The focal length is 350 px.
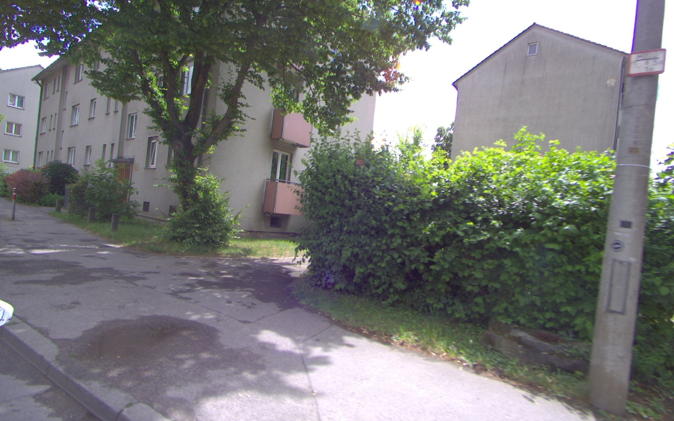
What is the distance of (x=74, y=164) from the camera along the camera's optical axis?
69.2 feet

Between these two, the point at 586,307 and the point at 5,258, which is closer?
the point at 586,307

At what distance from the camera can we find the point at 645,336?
3775 millimetres

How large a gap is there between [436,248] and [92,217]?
10.5 metres

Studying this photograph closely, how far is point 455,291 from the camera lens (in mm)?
5397

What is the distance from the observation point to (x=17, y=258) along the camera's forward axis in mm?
5929

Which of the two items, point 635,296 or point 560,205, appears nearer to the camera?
point 635,296

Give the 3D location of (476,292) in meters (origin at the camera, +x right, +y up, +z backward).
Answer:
(1.82, -0.92, -4.57)

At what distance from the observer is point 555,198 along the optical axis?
13.6ft

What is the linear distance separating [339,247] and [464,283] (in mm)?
1883

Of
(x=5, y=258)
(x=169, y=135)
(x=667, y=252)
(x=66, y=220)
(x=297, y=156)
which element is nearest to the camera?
(x=667, y=252)

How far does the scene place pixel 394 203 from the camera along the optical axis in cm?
534

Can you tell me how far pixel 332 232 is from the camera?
5688 mm

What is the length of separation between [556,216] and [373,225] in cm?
227

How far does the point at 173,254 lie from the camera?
7556 mm

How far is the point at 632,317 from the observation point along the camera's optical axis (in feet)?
9.48

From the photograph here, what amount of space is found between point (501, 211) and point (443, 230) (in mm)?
816

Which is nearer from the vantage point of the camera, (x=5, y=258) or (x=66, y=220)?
(x=5, y=258)

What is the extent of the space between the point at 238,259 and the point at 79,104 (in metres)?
20.6

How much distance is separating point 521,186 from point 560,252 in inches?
45.2

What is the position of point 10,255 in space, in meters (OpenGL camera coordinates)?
(-5.77, -0.61, -6.08)

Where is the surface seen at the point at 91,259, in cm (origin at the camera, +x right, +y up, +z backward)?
(-453, -70, -636)

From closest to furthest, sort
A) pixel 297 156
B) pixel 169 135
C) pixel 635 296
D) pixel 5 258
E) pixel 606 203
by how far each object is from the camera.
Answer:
pixel 635 296 → pixel 606 203 → pixel 5 258 → pixel 169 135 → pixel 297 156
